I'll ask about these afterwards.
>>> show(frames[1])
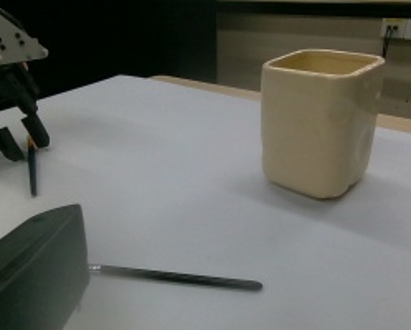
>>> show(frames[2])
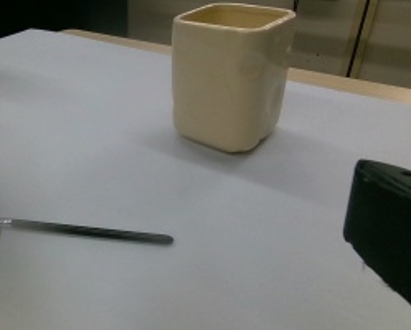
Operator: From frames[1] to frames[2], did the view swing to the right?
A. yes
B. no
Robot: A
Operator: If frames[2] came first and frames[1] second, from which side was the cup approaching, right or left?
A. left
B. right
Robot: A
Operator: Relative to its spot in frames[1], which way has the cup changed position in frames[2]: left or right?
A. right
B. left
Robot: B
